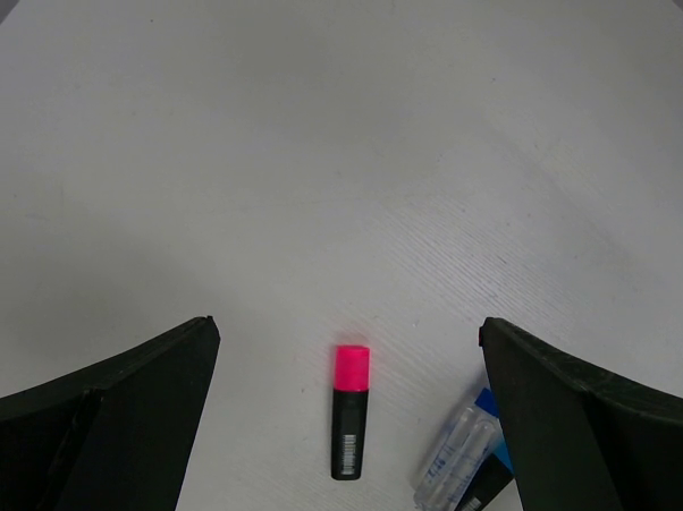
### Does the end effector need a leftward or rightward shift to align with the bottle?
right

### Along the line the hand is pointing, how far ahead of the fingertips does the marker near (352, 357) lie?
Around 8.5 cm to go.

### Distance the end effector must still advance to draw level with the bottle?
About 4.2 cm.

